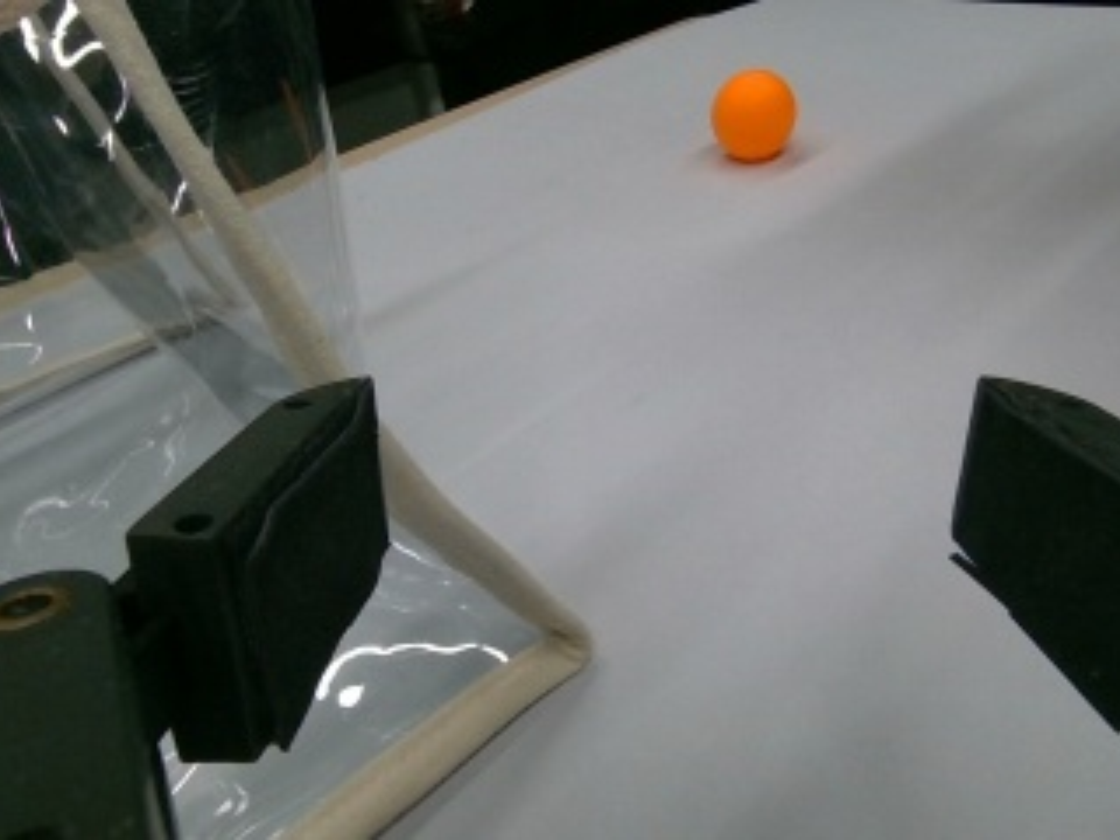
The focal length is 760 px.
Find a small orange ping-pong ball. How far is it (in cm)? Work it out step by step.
Position in the image: (750, 103)
Endpoints: (754, 71), (754, 162)
Size in pixels = 162 − 71 = 91 px
Physical size ≈ 4.0 cm
Depth = focal length × physical size ÷ size in pixels = 760 × 4.0 ÷ 91 = 33.4 cm
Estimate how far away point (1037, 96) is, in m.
0.390
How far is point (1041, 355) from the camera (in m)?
0.230
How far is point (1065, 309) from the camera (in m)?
0.246
